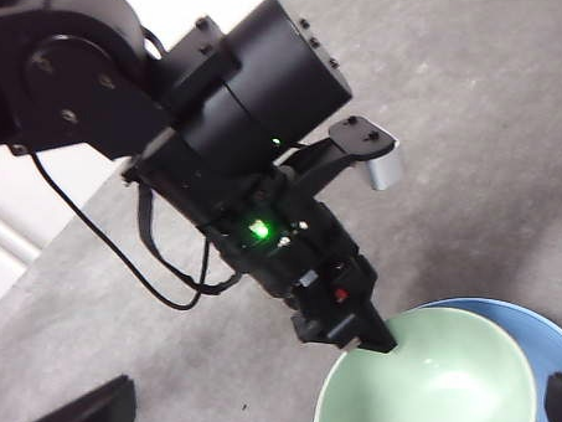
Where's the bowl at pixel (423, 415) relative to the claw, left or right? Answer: Right.
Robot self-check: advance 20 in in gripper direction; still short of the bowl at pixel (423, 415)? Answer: No.
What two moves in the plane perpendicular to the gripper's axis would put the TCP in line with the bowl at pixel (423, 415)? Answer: Right 2.2 in / down 6.2 in.
